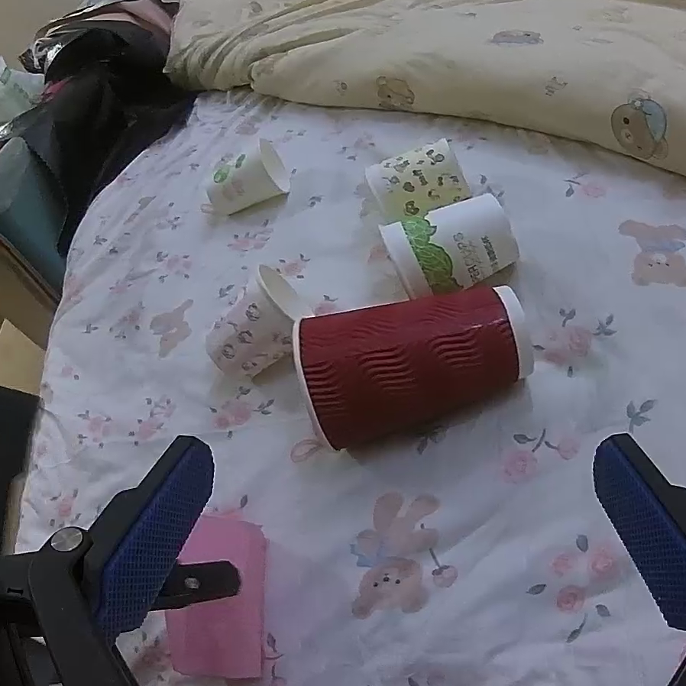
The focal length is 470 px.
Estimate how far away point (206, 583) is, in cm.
17.2
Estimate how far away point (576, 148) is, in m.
0.385
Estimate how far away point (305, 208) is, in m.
0.480
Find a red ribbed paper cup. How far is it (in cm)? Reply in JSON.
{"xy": [381, 369], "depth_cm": 24.9}
